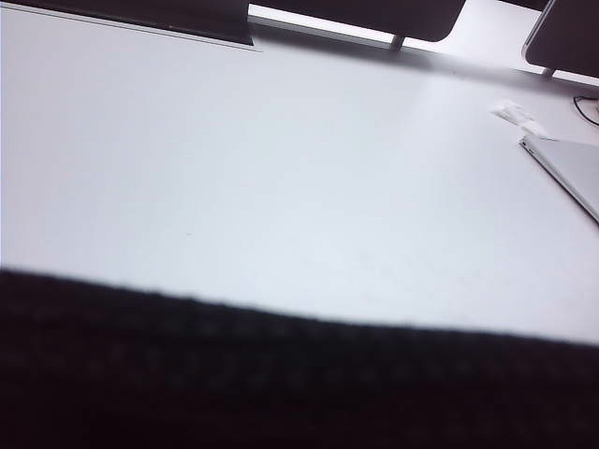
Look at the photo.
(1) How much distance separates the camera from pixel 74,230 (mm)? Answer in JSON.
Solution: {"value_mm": 346}
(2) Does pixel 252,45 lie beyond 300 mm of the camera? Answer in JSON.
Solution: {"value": true}
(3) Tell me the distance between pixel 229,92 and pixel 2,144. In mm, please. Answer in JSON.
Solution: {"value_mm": 286}
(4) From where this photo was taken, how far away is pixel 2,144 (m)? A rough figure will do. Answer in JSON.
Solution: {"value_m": 0.40}
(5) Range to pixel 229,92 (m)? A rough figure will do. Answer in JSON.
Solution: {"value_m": 0.59}
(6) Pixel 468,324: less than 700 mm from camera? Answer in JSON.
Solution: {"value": true}
